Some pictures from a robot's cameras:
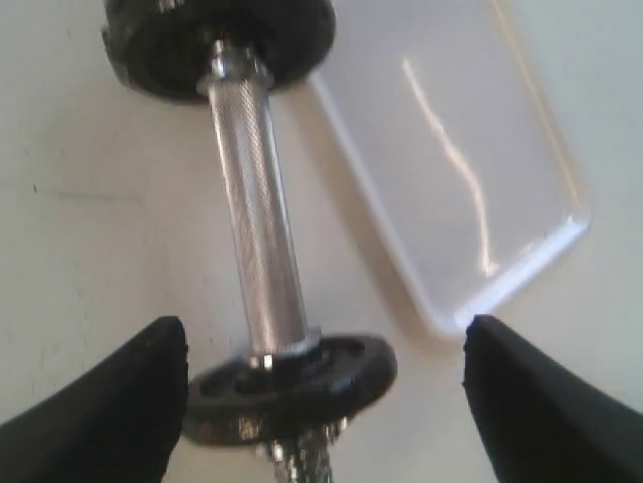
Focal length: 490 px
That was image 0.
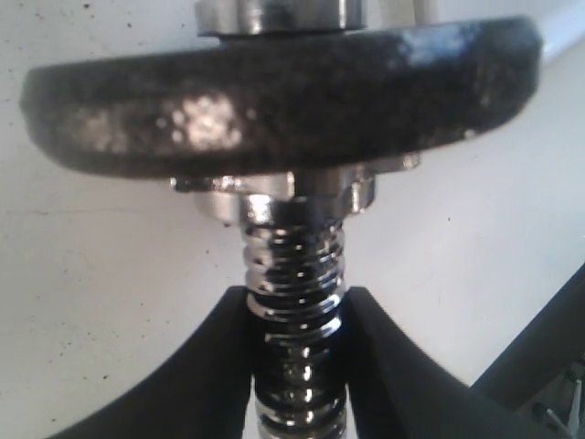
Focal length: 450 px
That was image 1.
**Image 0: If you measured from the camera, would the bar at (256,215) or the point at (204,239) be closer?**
bar at (256,215)

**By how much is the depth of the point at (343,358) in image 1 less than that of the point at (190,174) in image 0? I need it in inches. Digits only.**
6.4

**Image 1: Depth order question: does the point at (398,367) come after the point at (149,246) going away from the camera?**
no

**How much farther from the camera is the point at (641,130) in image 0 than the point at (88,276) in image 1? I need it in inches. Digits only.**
11.6

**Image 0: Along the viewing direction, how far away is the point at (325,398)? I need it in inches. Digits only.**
6.4

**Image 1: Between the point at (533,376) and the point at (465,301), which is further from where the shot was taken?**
point at (533,376)

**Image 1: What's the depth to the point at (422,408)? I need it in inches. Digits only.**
2.4

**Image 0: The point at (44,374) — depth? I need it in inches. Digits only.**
8.4

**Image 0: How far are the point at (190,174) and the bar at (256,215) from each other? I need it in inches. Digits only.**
2.9

